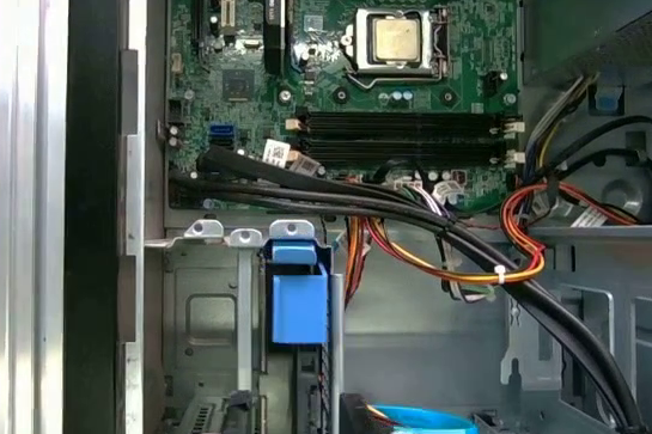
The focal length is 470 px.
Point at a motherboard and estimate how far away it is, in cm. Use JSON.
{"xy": [345, 55], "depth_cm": 32.7}
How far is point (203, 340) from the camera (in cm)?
33.4
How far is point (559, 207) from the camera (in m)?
0.29
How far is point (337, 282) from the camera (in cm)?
19.2
